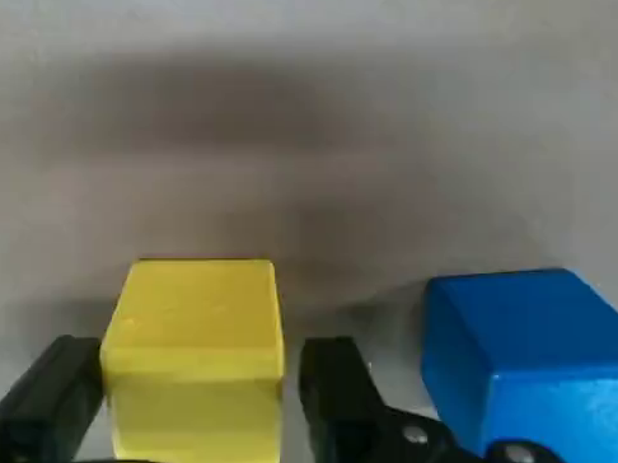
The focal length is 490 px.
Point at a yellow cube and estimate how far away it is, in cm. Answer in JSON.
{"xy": [192, 350], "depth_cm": 12.9}
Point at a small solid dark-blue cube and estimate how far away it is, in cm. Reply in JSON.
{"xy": [532, 358], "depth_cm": 13.4}
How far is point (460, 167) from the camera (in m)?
0.158
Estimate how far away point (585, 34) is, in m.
0.142
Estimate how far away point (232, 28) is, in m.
0.142
